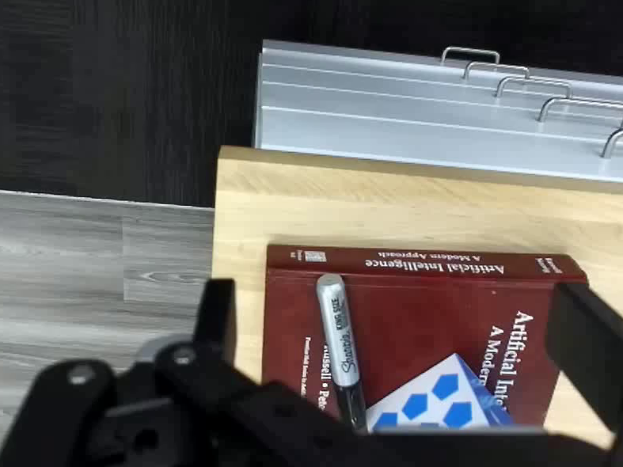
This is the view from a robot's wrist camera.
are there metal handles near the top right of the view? yes, there are several metal handles up there.
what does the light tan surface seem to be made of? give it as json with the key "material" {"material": "wood"}
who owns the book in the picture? i can't tell who owns it from the photo.
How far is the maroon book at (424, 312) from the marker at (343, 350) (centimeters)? 6.9 cm or so.
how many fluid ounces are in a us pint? 16 fluid ounces
